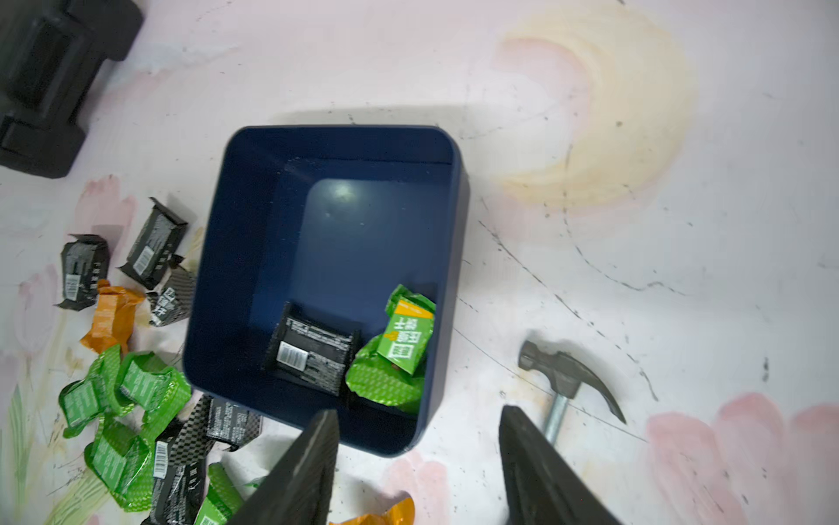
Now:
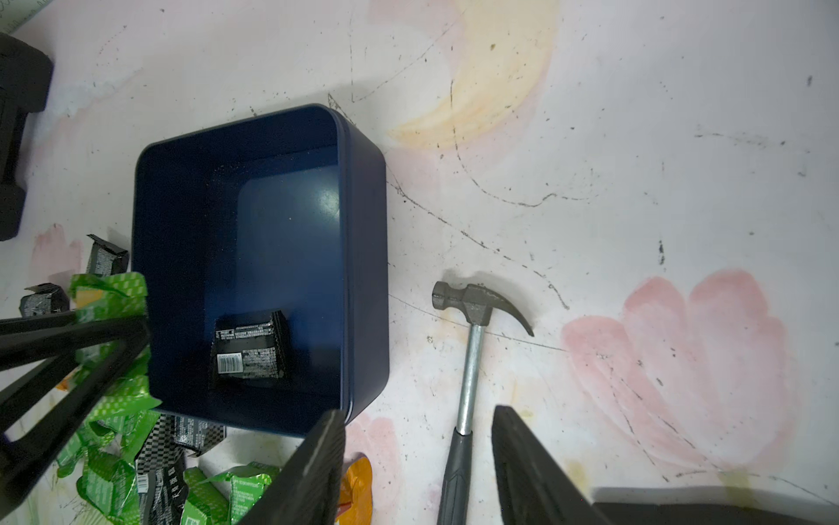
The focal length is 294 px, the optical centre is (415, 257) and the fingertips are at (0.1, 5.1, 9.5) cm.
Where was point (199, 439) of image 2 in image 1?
[236, 432]
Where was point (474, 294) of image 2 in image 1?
[566, 364]
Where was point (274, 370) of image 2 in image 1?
[337, 387]
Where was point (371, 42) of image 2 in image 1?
[490, 86]
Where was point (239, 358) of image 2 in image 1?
[304, 357]
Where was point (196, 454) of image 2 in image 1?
[230, 449]
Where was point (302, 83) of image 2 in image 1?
[409, 105]
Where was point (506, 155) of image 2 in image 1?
[616, 232]
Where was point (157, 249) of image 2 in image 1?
[228, 229]
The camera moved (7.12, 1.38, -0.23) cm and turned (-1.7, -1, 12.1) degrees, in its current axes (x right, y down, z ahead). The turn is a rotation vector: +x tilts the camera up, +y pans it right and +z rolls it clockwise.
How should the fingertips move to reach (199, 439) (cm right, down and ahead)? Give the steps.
In image 1: (236, 432)
Lens distortion: small
Corrected for the turn = (236, 432) rotated by (1.7, 1, -12.1) degrees = (285, 451)
Disparity in x = 285 - 199 = 86 px
Pixels from centre = 285 - 415 = -130 px
Depth = (focal length * move right - pixels from centre * move ahead) / disparity = (294 * 7.12 - (-130) * (-0.23)) / 86 = (2093.28 - 29.9) / 86 = 2063.38 / 86 = 24.0 cm
Right of the camera ~ -17.7 cm
Down from the camera ~ 13.8 cm
From the fingertips = (right, down, depth) - fingertips = (-17.7, 13.8, 24.0) - (0.1, 5.1, 9.5) = (-17.8, 8.7, 14.5) cm
Would the fingertips close on that exact spot? no
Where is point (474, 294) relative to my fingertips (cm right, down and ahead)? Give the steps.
In image 1: (566, 364)
Lens distortion: small
Corrected for the turn = (566, 364) rotated by (1.7, 1, -12.1) degrees = (589, 321)
Disparity in x = 589 - 474 = 115 px
Pixels from centre = 589 - 415 = 174 px
Depth = (focal length * move right - pixels from centre * move ahead) / disparity = (294 * 7.12 - 174 * (-0.23)) / 115 = (2093.28 - (-40.02)) / 115 = 2133.3 / 115 = 18.6 cm
Right of the camera ~ 3.7 cm
Down from the camera ~ 2.1 cm
From the fingertips = (right, down, depth) - fingertips = (3.7, 2.1, 18.6) - (0.1, 5.1, 9.5) = (3.6, -3.0, 9.1) cm
Would the fingertips close on that exact spot? no
